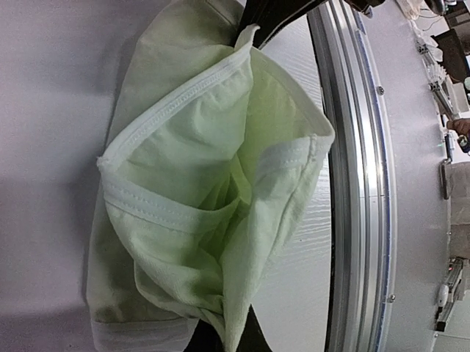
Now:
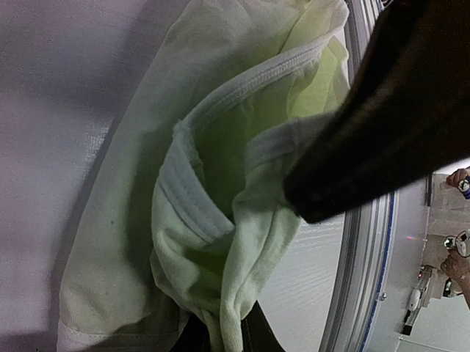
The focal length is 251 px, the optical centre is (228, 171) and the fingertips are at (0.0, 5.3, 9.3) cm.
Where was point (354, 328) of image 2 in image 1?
[360, 330]
